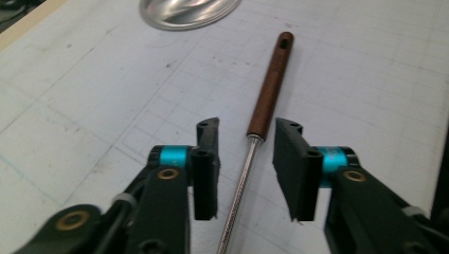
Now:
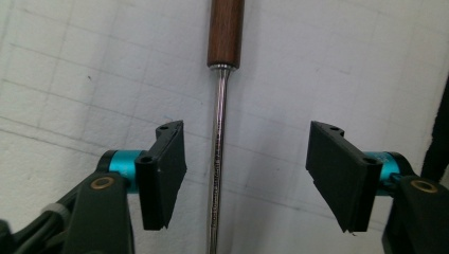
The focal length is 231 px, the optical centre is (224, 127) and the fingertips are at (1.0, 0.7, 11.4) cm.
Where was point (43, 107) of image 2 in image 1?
[147, 143]
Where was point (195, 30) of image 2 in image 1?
[244, 116]
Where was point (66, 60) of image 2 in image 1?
[168, 122]
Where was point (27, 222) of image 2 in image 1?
[105, 210]
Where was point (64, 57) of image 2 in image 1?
[168, 120]
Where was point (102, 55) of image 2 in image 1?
[188, 122]
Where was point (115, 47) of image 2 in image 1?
[197, 119]
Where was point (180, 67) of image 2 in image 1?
[230, 135]
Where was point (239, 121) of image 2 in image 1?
[261, 176]
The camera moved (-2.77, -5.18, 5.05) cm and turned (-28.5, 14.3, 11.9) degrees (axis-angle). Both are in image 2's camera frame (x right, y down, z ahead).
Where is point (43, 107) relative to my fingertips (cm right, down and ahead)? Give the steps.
Match in image 1: (147, 143)
Lens distortion: small
Without the rotation = (147, 143) rotated by (28.5, -14.3, -11.9) degrees = (58, 43)
Disparity in y = 43 - 107 = -64 px
Pixels from centre = 43 - 127 = -84 px
Depth = (focal length × move down - pixels from centre × move ahead) / disparity = (231 × (-5.18) - (-84) × 5.05) / (-64) = (-1196.58 - (-424.2)) / (-64) = -772.38 / (-64) = 12.1 cm
Right of the camera = (x - centre x) × depth / focal length = (43 - 224) × 12.1 / 231 = -9.5 cm
Down from the camera = (y - centre y) × depth / focal length = (107 - 127) × 12.1 / 231 = -1.0 cm
Offset = (right, down, depth) - fingertips = (-9.5, -1.0, 12.1) - (1.0, 0.7, 11.4) = (-10.5, -1.7, 0.7) cm
Between the fingers? no
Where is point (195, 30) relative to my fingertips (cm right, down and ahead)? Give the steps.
Match in image 1: (244, 116)
Lens distortion: small
Without the rotation = (244, 116) rotated by (28.5, -14.3, -11.9) degrees = (167, -12)
Disparity in y = -12 - 30 = -42 px
Pixels from centre = -12 - 127 = -139 px
Depth = (focal length × move down - pixels from centre × move ahead) / disparity = (231 × (-5.18) - (-139) × 5.05) / (-42) = (-1196.58 - (-701.95)) / (-42) = -494.63 / (-42) = 11.8 cm
Right of the camera = (x - centre x) × depth / focal length = (195 - 224) × 11.8 / 231 = -1.5 cm
Down from the camera = (y - centre y) × depth / focal length = (30 - 127) × 11.8 / 231 = -5.0 cm
Offset = (right, down, depth) - fingertips = (-1.5, -5.0, 11.8) - (1.0, 0.7, 11.4) = (-2.5, -5.7, 0.4) cm
Between the fingers? no
